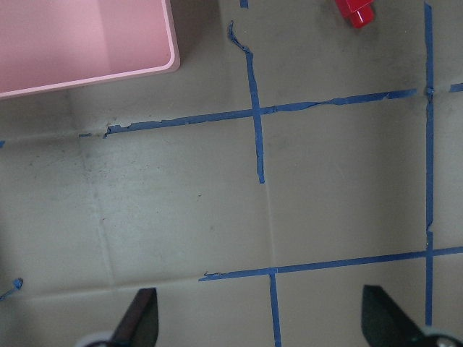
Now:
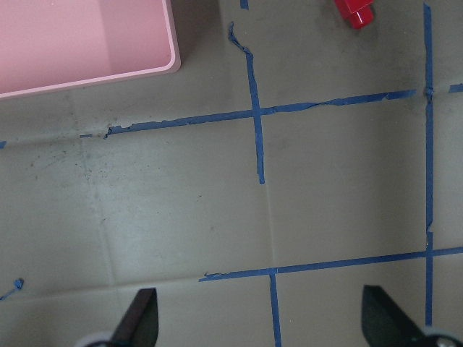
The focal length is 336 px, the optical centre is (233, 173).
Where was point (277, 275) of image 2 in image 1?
[277, 274]
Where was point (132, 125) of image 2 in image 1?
[131, 124]
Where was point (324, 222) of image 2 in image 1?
[324, 222]
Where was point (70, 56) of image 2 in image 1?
[69, 55]
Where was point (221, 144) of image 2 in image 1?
[221, 143]
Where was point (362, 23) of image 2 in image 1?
[362, 22]
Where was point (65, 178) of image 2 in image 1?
[64, 178]
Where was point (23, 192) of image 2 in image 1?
[22, 192]
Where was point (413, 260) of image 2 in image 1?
[413, 260]
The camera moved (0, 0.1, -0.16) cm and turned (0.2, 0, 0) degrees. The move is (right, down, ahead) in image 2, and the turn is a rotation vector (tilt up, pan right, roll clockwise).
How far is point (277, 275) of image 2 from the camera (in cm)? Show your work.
In image 1: (277, 274)
Lens distortion: small
With the camera's turn undone = (277, 274) rotated by (-0.2, 0, 0) degrees = (277, 275)
Disparity in x = 277 - 277 = 0 px, too small to triangulate
Estimated depth ≈ 51.5 cm
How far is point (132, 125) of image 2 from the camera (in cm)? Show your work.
In image 1: (131, 124)
Lens distortion: small
With the camera's turn undone = (131, 124) rotated by (-0.2, 0, 0) degrees = (131, 125)
Disparity in x = 131 - 132 = -1 px, too small to triangulate
Estimated depth ≈ 47.1 cm
